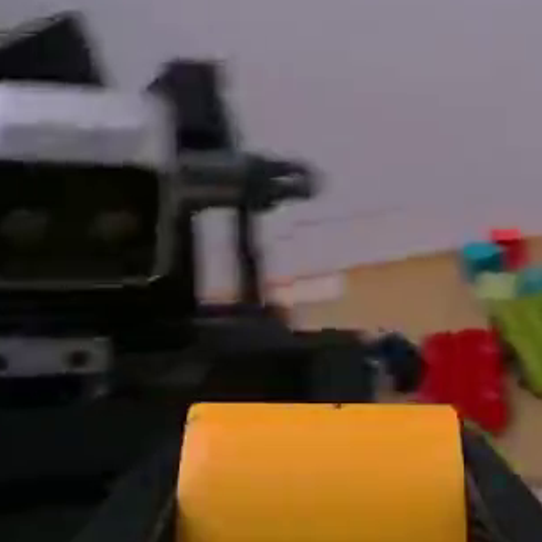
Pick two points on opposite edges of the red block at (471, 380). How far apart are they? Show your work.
Real size ~ 5.8 cm
Edges: (422, 380), (507, 380)
Size in the image = 507 - 422 = 85 px
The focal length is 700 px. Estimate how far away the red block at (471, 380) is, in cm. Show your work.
Distance from the camera = focal length * real size / size in the image = 700 * 5.8 / 85 = 47.8 cm
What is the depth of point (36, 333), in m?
0.181
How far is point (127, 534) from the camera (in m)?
0.065
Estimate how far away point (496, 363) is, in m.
0.488
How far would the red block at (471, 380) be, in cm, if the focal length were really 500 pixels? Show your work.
Distance from the camera = focal length * real size / size in the image = 500 * 5.8 / 85 = 34.1 cm
